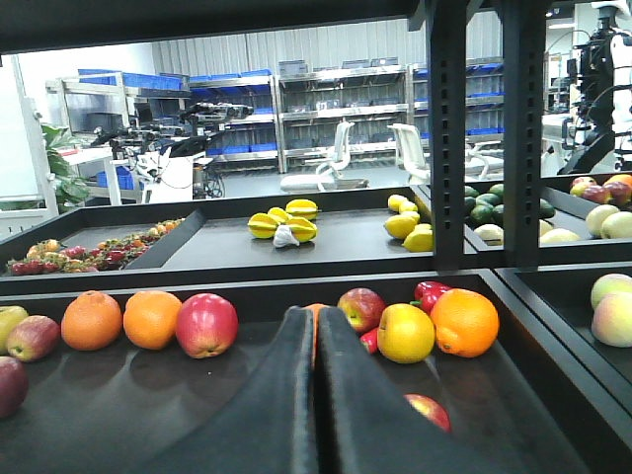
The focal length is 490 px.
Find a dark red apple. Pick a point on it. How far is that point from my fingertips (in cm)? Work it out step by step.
Where the fingertips would meet: pixel (314, 343), depth: about 12.0 cm
Dark red apple: pixel (14, 380), depth: about 64.4 cm
Ahead = object depth - fingertip depth = 64.4 - 12.0 = 52.4 cm
Right of the fingertips: about -39.0 cm
Down from the fingertips: about 17.7 cm
Total distance = sqrt(ahead^2 + right^2 + down^2) = sqrt(52.4^2 + (-39.0)^2 + 17.7^2) = 67.7 cm
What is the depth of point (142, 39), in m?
1.210
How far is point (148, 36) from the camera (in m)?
1.207
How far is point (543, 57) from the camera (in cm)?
74.0
